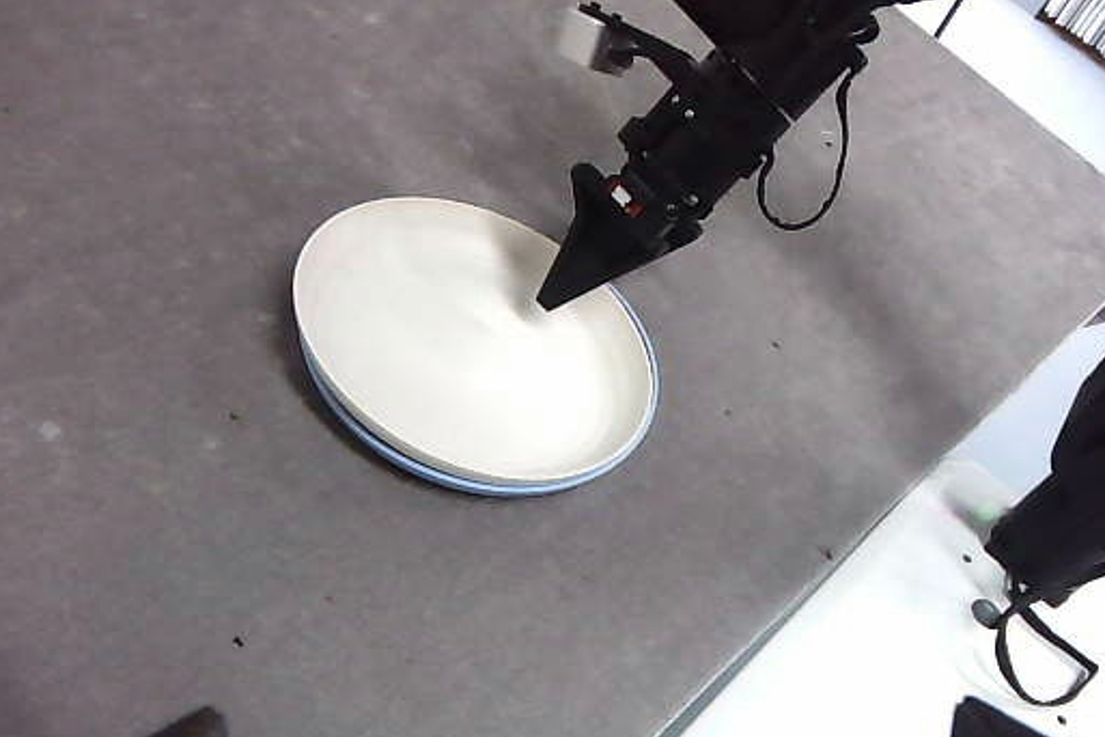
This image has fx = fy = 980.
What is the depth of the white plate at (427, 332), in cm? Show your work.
True size ≈ 20.7 cm
Edges: (301, 258), (645, 431)
Size in pixels = √((645 − 301)² + (431 − 258)²) = 385 px
Depth = focal length × true size ÷ size in pixels = 980 × 20.7 ÷ 385 = 52.7 cm
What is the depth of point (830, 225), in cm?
76.3
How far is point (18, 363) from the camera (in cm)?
47.0
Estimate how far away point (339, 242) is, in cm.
54.3
